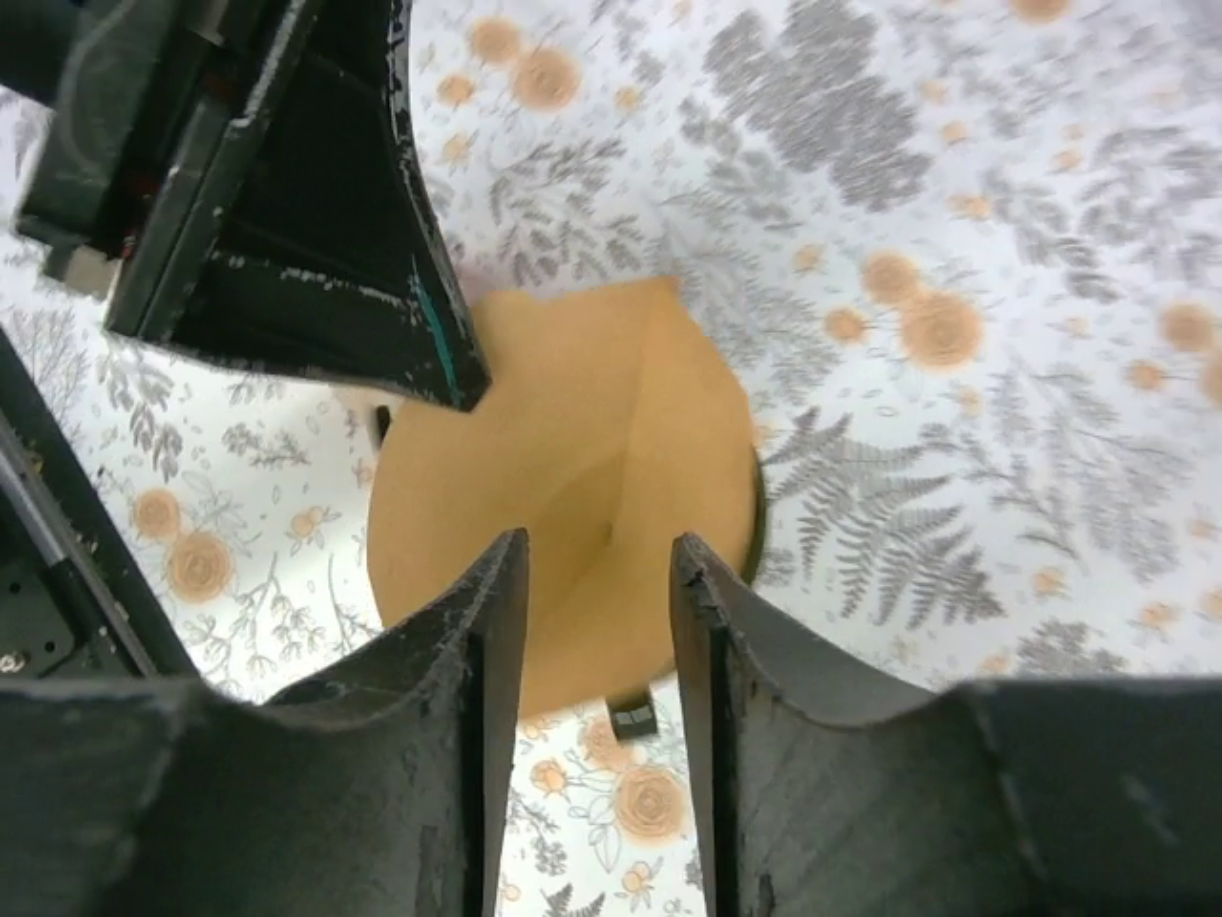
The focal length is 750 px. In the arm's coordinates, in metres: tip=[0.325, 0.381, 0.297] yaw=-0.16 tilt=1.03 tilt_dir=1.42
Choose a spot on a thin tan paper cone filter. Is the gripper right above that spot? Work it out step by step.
Thin tan paper cone filter: pixel (573, 442)
Where the gripper would land: (600, 554)
Offset right in the image ≈ -0.007 m
Offset up in the image ≈ 0.031 m
Image right, in the arm's axes = (cos(yaw), sin(yaw)) = (cos(-0.16), sin(-0.16)) = (0.987, -0.159)
Image up, in the arm's axes = (-sin(yaw), cos(yaw)) = (0.159, 0.987)
Move = offset right · image right + offset up · image up = -0.007 · (0.987, -0.159) + 0.031 · (0.159, 0.987) = (-0.002, 0.032) m
Target = tip + move = (0.325, 0.381) + (-0.002, 0.032) = (0.323, 0.413) m
Distance to move = √((-0.002)² + 0.032²) = 0.032 m
Lined up (within 0.02 m)? 0.032 ≥ 0.02, so no
